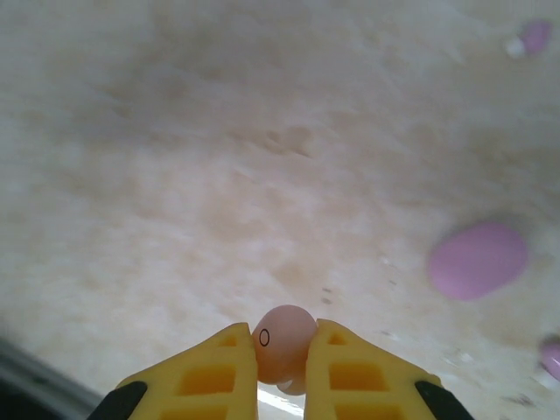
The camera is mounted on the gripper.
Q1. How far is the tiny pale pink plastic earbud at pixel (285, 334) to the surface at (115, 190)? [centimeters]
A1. 34.1 centimeters

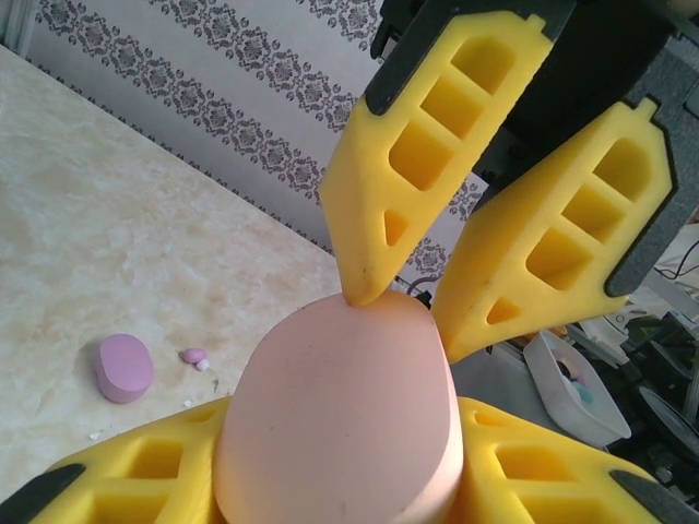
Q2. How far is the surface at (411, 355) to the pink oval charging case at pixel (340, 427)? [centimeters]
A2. 2.0 centimeters

